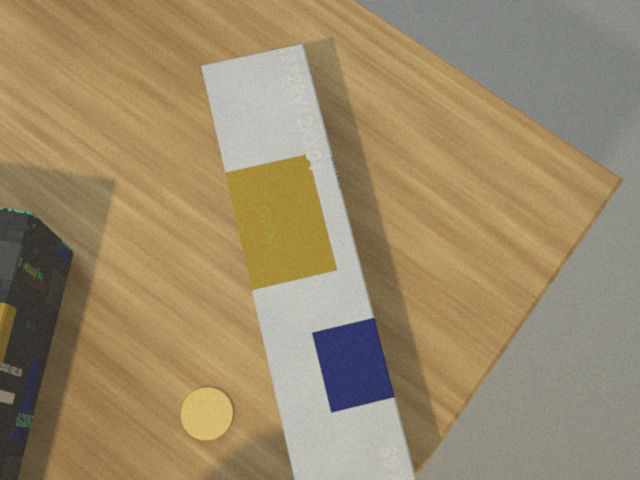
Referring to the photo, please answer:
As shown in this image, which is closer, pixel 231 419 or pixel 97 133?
pixel 231 419

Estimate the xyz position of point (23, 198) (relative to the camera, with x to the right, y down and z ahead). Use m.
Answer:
(-0.132, -0.018, 0.393)

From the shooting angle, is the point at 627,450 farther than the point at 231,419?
Yes

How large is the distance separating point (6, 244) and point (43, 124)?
95 mm

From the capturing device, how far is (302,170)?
1.171 feet

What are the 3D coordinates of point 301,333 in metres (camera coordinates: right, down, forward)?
(-0.007, 0.036, 0.340)

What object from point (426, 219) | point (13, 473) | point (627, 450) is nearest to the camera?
point (13, 473)

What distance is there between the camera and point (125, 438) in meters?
0.366

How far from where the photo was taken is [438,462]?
1.132m

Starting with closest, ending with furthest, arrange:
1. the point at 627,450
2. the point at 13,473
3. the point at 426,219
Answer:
the point at 13,473 < the point at 426,219 < the point at 627,450

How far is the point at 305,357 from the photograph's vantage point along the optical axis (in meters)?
0.337

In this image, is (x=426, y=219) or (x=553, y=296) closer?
(x=426, y=219)

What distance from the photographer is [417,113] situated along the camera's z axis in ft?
1.326

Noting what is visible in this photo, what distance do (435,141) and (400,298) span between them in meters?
0.074

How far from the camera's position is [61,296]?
1.242ft

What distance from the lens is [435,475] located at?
1128 millimetres

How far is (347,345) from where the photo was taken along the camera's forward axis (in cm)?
33.9

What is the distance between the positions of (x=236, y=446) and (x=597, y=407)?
889 mm

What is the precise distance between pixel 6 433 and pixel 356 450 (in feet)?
0.441

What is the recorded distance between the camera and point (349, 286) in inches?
13.57

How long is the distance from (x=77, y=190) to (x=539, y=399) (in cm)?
88.6

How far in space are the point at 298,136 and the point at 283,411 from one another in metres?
0.110

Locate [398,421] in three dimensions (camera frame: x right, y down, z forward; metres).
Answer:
(0.029, 0.068, 0.332)
